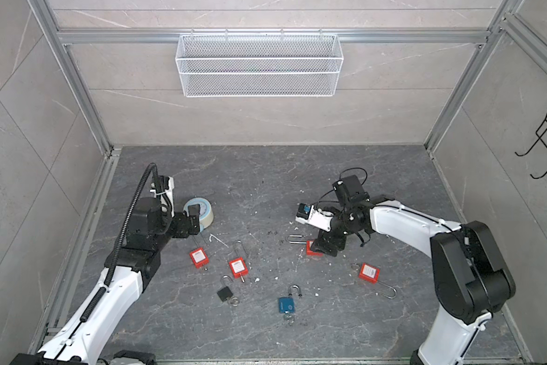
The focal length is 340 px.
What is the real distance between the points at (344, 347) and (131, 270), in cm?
54.6
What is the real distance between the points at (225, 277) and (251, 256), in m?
0.094
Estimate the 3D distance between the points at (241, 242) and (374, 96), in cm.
63.6
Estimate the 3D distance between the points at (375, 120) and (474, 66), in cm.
32.1
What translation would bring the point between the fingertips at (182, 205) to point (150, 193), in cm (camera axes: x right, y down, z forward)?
-4.2, -3.7, -12.2
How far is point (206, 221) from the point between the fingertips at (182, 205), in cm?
14.7
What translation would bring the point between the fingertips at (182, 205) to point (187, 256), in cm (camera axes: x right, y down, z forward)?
-0.5, 15.3, 9.9
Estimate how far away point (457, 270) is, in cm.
49.8
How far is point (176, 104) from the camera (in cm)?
113.5
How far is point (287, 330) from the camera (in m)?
0.836
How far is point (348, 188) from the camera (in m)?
0.791
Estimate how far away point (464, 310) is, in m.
0.491
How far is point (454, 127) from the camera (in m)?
1.174
